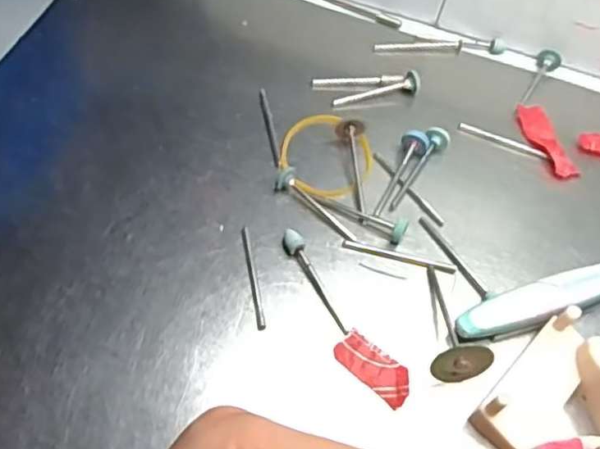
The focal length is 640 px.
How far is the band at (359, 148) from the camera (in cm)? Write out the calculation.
Endpoints: (278, 156), (372, 156)
Physical size ≈ 4.0 cm
Size in pixels = 372 - 278 = 94 px
Depth = focal length * physical size / size in pixels = 640 * 4.0 / 94 = 27.2 cm
